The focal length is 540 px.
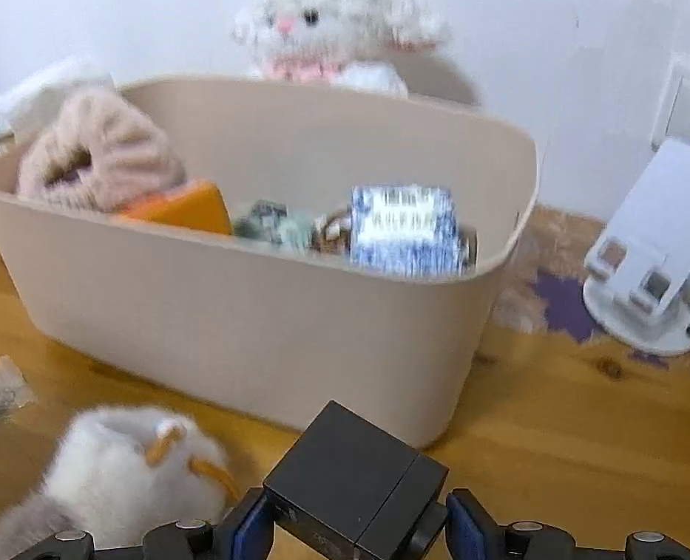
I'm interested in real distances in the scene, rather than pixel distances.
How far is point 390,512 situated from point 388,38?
34.0cm

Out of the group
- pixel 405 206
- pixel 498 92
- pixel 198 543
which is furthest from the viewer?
pixel 498 92

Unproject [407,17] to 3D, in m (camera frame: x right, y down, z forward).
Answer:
(0.042, -0.188, 0.358)

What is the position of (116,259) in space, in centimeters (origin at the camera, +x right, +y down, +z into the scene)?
(-10.1, -1.2, 23.1)

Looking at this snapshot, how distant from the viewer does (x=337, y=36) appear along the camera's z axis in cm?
36.4

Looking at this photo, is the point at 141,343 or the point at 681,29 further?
the point at 681,29

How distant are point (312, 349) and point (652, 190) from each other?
0.838ft

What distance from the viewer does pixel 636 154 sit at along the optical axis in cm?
41.4

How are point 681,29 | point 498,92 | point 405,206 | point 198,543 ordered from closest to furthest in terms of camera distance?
point 198,543 < point 405,206 < point 681,29 < point 498,92

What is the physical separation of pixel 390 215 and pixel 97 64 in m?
0.44

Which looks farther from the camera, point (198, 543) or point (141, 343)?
point (141, 343)

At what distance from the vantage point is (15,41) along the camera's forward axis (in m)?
0.52

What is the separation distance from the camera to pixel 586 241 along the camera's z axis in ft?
1.45

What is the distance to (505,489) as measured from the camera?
0.24 metres

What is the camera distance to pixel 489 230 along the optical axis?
35.5cm

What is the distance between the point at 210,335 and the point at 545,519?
177 mm

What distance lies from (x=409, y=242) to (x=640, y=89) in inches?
11.94

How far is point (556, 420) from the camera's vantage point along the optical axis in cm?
28.3

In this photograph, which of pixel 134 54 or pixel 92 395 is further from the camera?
pixel 134 54

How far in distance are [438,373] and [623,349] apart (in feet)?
0.64

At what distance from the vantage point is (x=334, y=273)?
19.0 cm

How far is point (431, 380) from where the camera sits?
213mm

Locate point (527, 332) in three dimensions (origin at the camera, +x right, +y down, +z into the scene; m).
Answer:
(0.118, 0.032, 0.343)
